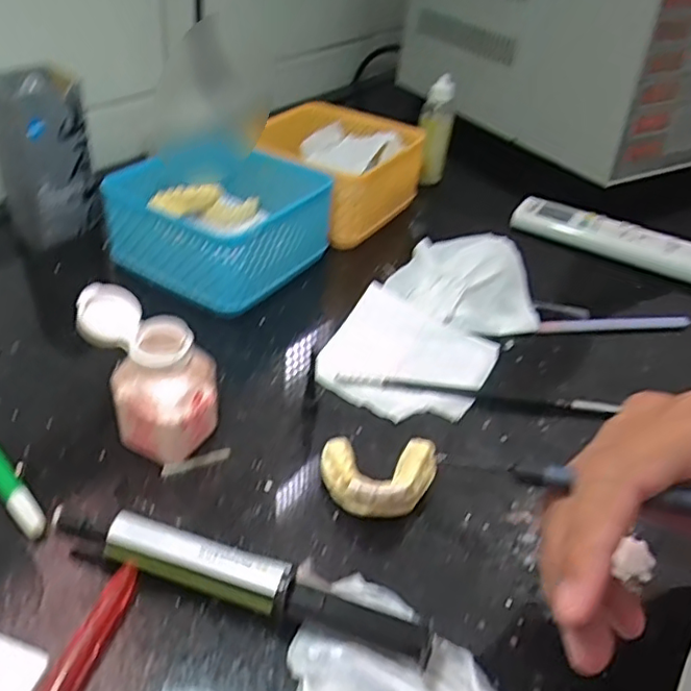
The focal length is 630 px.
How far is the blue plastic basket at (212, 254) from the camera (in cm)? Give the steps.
Endpoints: (105, 227), (329, 227)
True size ≈ 17.2 cm
Apparent size = 329 − 105 = 224 px
Depth = focal length × true size ÷ apparent size = 630 × 17.2 ÷ 224 = 48.4 cm
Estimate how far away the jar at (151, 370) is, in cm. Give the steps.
Endpoints: (102, 282), (174, 463)
True size ≈ 10.2 cm
Apparent size = √((174 − 102)² + (463 − 282)²) = 195 px
Depth = focal length × true size ÷ apparent size = 630 × 10.2 ÷ 195 = 33.0 cm
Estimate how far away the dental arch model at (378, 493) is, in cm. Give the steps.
Endpoints: (320, 471), (436, 471)
True size ≈ 5.8 cm
Apparent size = 436 − 320 = 116 px
Depth = focal length × true size ÷ apparent size = 630 × 5.8 ÷ 116 = 31.5 cm
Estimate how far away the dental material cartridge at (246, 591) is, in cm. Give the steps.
Endpoints: (55, 516), (431, 642)
True size ≈ 16.8 cm
Apparent size = √((431 − 55)² + (642 − 516)²) = 397 px
Depth = focal length × true size ÷ apparent size = 630 × 16.8 ÷ 397 = 26.7 cm
